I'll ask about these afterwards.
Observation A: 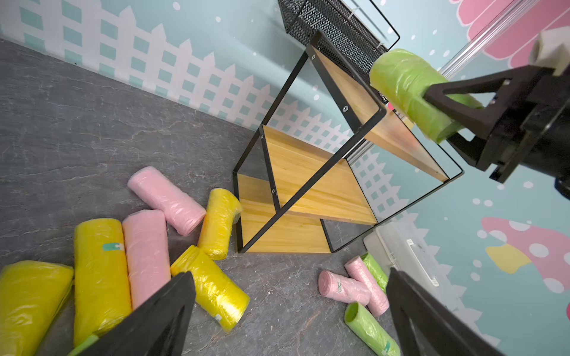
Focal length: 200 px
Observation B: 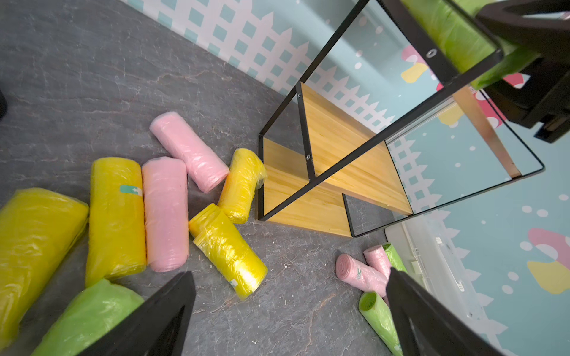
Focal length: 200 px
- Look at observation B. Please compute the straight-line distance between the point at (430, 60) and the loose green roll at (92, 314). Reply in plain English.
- My estimate is 0.380 metres.
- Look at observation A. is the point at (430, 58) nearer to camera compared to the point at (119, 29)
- No
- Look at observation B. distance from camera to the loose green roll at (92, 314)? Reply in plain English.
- Maybe 0.184 metres.
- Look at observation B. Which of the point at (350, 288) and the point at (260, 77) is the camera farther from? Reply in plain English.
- That would be the point at (260, 77).
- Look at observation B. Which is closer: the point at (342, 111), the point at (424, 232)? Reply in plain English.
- Closer: the point at (342, 111)
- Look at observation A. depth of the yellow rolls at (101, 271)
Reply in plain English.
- Approximately 0.253 metres.
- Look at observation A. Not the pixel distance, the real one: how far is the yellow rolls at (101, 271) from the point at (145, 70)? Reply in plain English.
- roughly 0.484 metres
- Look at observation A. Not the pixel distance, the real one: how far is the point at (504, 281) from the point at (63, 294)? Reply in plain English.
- Best guess: 0.937 metres.
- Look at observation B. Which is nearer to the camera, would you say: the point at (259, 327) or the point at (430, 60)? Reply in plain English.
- The point at (430, 60) sits closer.
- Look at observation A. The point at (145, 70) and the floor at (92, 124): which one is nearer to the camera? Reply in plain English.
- The closer one is the floor at (92, 124).
